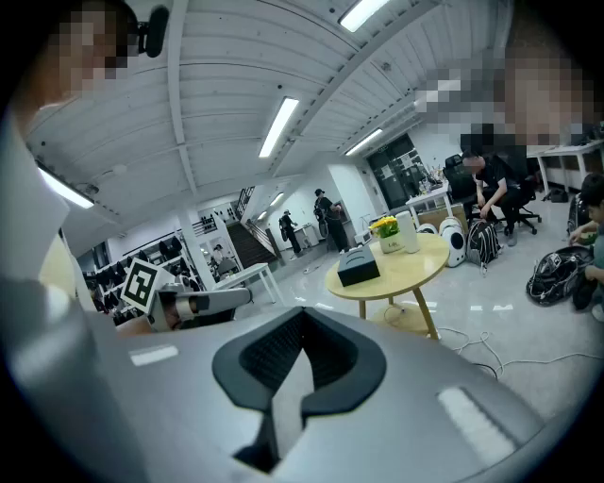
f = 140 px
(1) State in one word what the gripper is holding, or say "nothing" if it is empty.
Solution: Nothing
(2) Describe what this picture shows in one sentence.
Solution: A wide-angle view past a dark gripper shows a bright indoor workspace with several people, a round table holding a dark box and yellow flowers, and bags on the floor.
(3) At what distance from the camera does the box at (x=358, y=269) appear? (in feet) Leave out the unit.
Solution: 1.7
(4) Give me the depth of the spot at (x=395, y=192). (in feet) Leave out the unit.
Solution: 14.7
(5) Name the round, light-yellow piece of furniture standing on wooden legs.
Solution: It is a small round table.
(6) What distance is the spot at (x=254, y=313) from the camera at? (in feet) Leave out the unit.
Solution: 7.2
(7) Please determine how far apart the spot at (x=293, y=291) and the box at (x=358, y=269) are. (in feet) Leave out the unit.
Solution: 7.2
